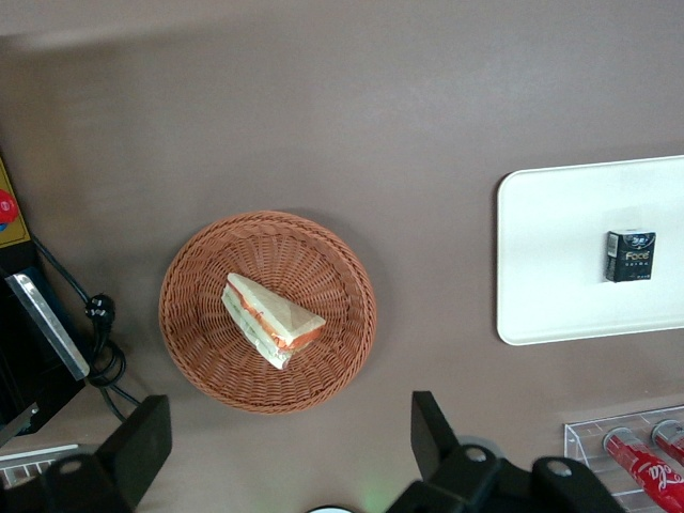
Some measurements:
### Let me know how far beyond the spot at [89, 20] the spot at [636, 378] sits along the viewing direction.
The spot at [636, 378] is 16.1 centimetres farther back.

### i need the depth for the spot at [445, 397]
Somewhere near 66.6 centimetres.

### Estimate depth: the spot at [167, 324].
It's about 55.5 centimetres away.

### Would you say the spot at [154, 358] sits under 120 centimetres away from the camera?
yep

### So how far away from us is the spot at [221, 392] in this picture?
Roughly 59.1 centimetres from the viewpoint.

